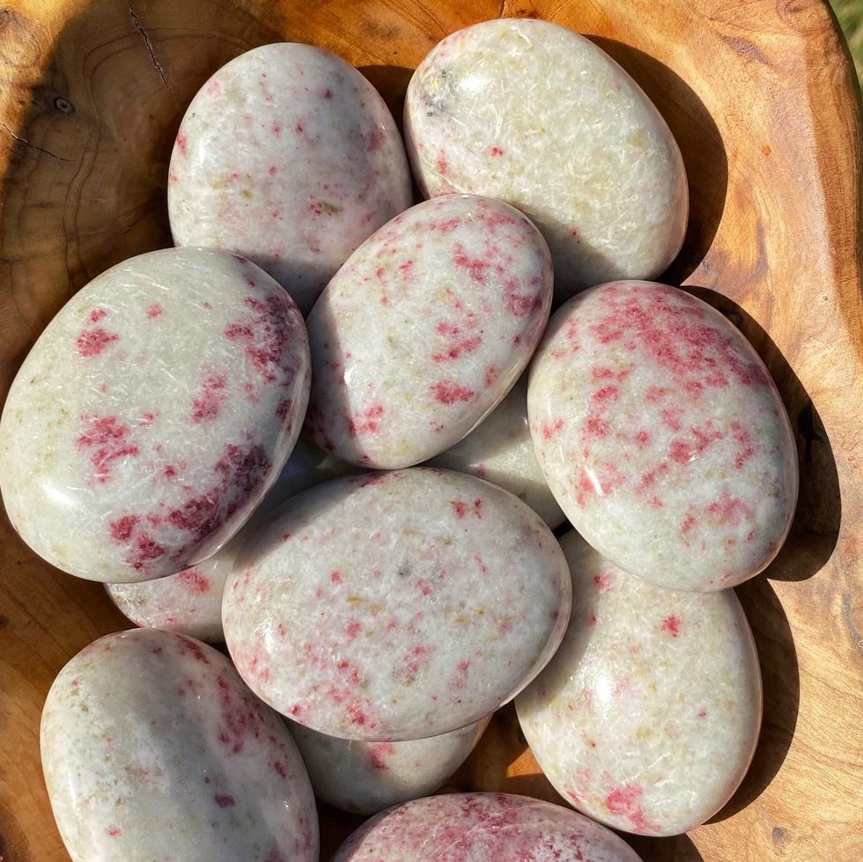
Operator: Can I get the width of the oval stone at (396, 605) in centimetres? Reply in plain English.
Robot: To fit around the oval stone at (396, 605), the fingers should spread 4.9 cm.
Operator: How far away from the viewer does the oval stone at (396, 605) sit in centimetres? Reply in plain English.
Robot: The distance between the lens and the oval stone at (396, 605) is 23.7 cm.
